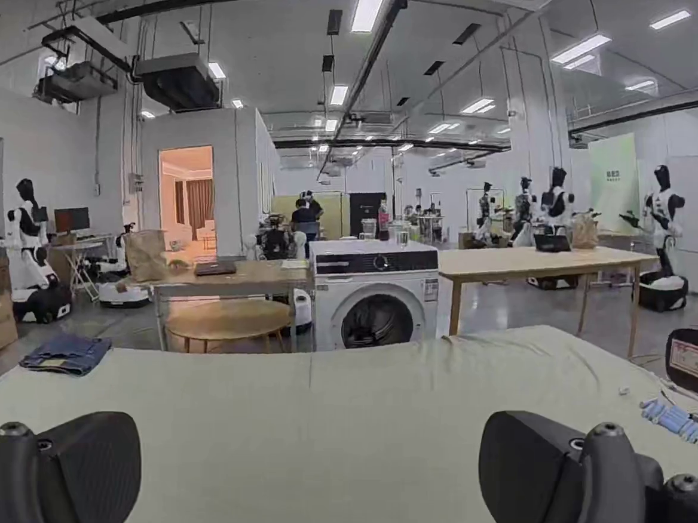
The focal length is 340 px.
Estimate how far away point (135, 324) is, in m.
2.995
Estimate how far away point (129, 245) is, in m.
1.516
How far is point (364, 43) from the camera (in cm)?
704.4
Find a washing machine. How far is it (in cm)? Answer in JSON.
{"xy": [378, 288], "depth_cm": 149.1}
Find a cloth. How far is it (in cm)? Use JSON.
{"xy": [75, 355], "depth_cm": 90.3}
